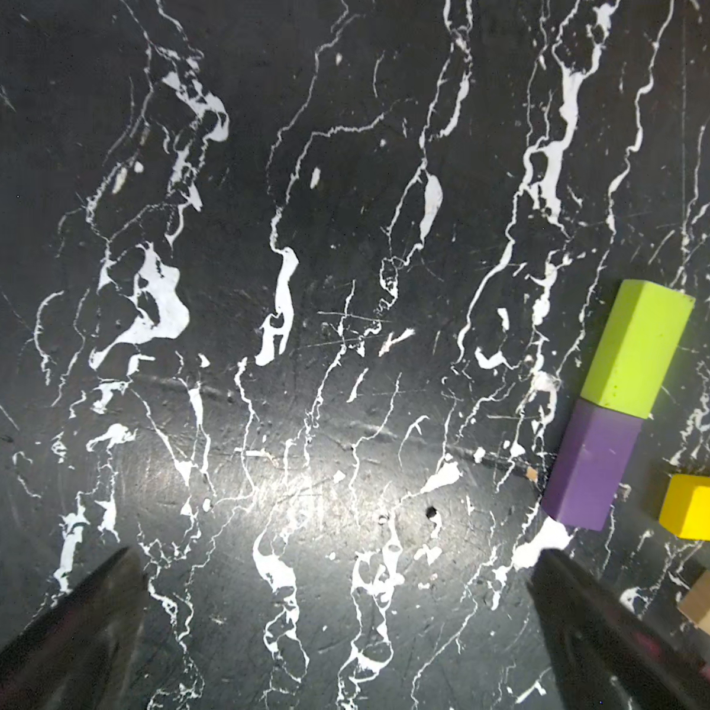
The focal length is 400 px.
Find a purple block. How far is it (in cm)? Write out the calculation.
Position in the image: (591, 466)
Edges: (566, 525), (611, 410)
Size in the image = √((611 − 566)² + (525 − 410)²) = 123 px
Real size ≈ 6.1 cm
Distance = focal length × real size ÷ size in the image = 400 × 6.1 ÷ 123 = 19.8 cm
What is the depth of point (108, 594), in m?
0.080
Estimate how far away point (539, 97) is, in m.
0.182
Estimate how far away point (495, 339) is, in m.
0.200
